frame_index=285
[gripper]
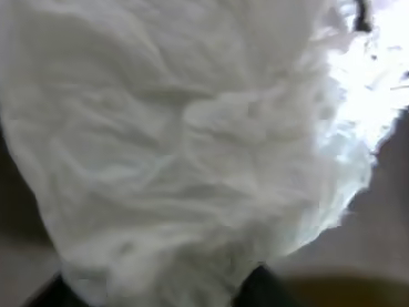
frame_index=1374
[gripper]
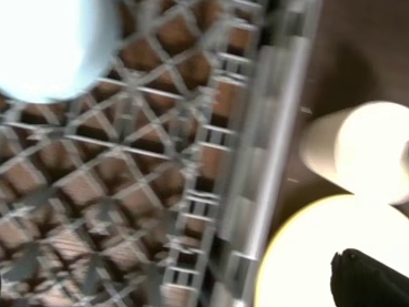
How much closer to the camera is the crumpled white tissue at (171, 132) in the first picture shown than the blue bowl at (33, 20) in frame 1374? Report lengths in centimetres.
15.0
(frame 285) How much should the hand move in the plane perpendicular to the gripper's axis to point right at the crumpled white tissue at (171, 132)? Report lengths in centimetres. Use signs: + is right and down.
[+0.3, -3.7]
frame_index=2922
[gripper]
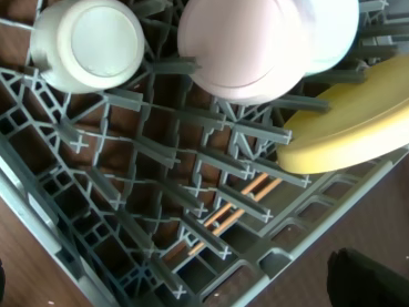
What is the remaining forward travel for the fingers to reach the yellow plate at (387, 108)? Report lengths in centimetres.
19.1
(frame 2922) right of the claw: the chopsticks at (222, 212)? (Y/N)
Y
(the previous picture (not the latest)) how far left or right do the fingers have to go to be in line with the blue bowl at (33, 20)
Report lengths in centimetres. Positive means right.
-8.3
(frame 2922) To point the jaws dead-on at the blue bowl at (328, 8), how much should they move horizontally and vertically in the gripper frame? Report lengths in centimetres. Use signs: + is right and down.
[+15.0, -3.9]
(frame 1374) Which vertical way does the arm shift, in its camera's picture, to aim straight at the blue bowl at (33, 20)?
up
